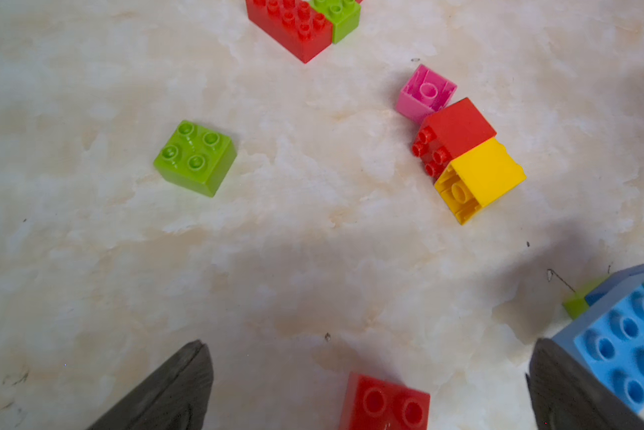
For the TCP to reach the red brick near (384, 426), what translation is needed in the TCP frame? Give it in cm. Roughly is fine. right: 1 / down: 6 / forward: 1
